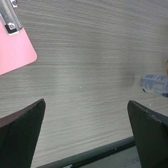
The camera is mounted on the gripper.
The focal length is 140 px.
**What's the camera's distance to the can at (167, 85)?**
30.3 cm

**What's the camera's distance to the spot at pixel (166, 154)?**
7.5 cm

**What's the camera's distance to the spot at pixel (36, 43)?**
28.1 cm

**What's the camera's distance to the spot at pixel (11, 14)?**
25.3 cm

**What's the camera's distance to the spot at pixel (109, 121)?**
39.2 cm

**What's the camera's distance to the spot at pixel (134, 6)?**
39.4 cm

